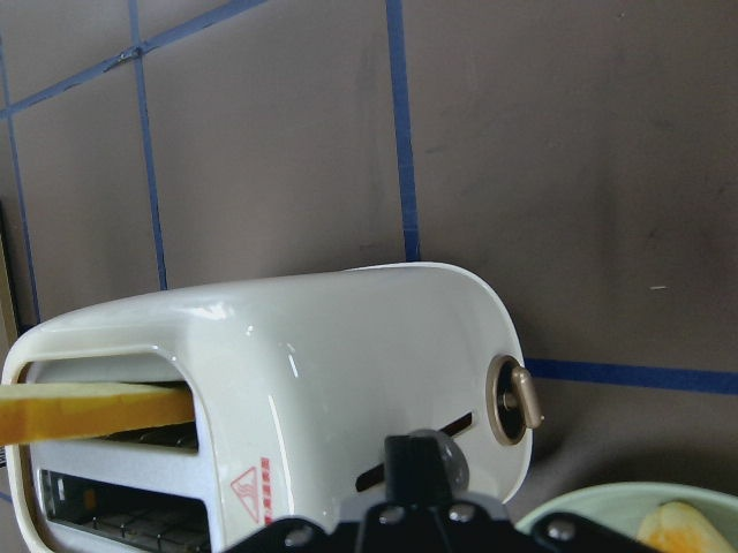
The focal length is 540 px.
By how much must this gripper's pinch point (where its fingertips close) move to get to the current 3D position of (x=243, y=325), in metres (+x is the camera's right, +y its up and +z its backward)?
(-0.051, 0.043, -0.005)

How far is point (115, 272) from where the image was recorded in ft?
1.622

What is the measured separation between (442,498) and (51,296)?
57.6 centimetres

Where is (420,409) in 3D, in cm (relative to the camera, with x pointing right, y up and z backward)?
(1.7, -4.6, -18.6)

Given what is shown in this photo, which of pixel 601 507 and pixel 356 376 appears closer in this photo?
pixel 356 376

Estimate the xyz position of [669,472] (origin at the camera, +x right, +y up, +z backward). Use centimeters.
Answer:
(13.9, -9.2, -24.9)

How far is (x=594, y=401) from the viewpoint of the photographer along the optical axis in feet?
0.867

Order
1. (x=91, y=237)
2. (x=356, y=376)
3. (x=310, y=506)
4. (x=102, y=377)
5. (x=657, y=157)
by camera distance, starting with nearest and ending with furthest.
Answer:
(x=310, y=506), (x=356, y=376), (x=102, y=377), (x=657, y=157), (x=91, y=237)

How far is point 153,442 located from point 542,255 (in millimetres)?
198

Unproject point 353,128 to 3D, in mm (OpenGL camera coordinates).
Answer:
(-11, 90, -325)

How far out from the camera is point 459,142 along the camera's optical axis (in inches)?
11.32

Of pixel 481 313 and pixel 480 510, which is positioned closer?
pixel 480 510

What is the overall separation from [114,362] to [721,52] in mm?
274

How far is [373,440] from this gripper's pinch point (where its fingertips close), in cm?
1.4

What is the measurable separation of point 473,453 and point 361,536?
113 millimetres

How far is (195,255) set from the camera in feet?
1.397

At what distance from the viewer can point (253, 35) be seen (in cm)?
36.1

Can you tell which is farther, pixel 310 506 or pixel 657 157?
pixel 657 157

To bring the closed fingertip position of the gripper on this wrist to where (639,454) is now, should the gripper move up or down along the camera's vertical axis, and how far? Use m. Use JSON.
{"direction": "down", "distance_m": 0.027}

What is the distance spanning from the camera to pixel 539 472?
285 millimetres

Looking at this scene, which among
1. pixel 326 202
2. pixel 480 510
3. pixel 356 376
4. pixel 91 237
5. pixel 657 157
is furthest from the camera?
pixel 91 237

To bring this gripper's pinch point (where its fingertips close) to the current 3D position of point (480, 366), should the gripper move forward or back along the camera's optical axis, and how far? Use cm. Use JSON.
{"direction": "forward", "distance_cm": 6.8}

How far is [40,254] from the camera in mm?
573

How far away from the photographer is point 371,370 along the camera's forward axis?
0.177 m

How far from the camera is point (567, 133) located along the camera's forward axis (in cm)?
25.6

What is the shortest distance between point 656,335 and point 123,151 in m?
0.429

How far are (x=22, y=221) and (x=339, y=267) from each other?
440 mm
